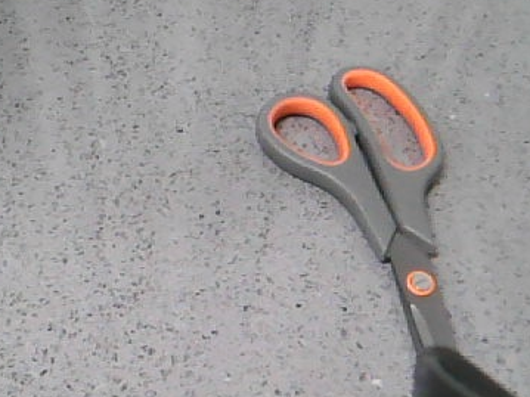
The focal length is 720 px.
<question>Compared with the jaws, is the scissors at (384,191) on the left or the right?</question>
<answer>right</answer>
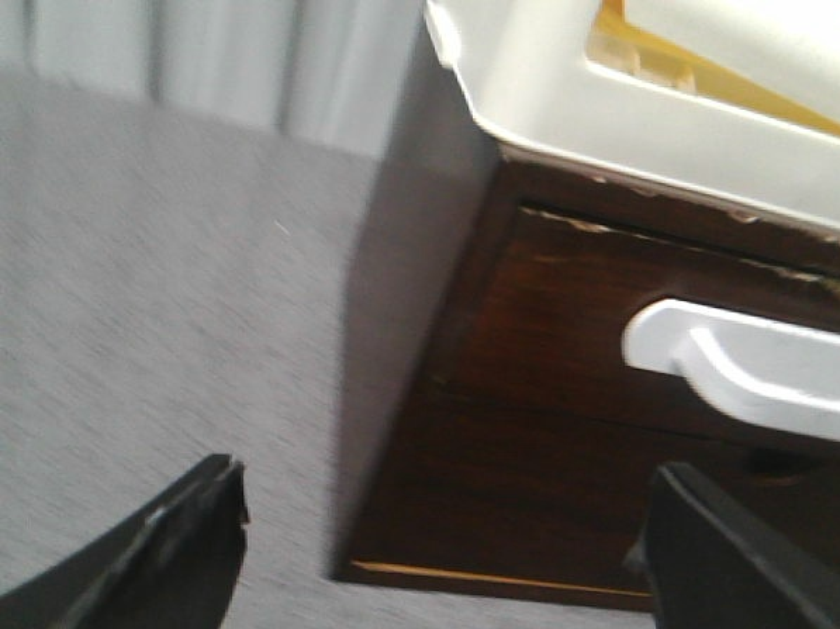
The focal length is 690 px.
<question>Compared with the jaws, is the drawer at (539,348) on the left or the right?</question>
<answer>right</answer>
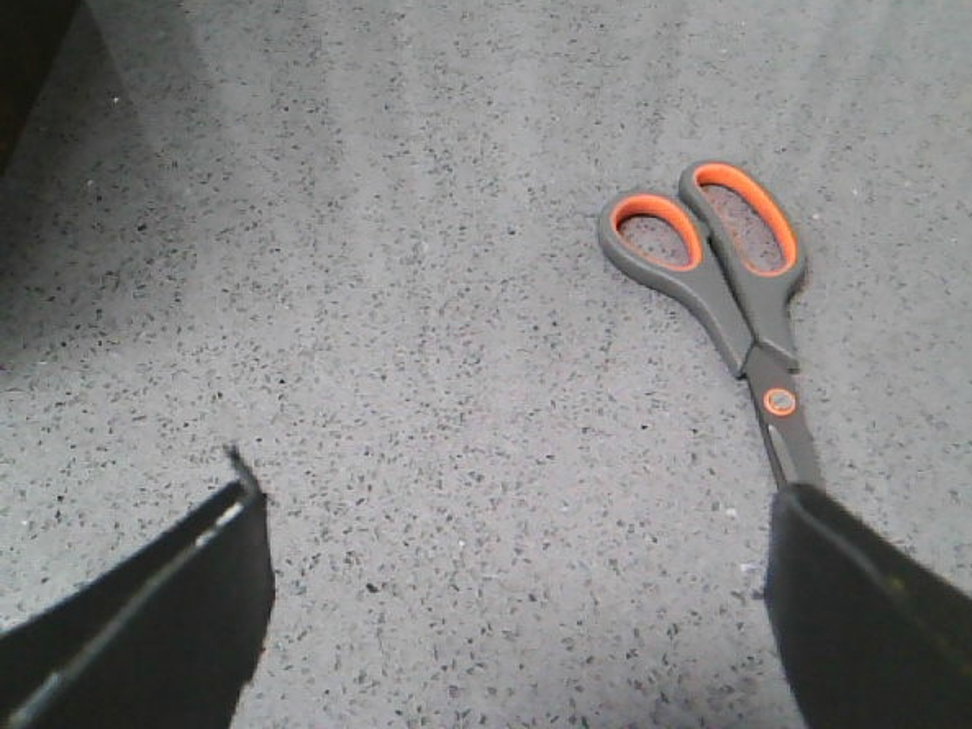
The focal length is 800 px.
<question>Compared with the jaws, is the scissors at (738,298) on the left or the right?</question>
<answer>right</answer>
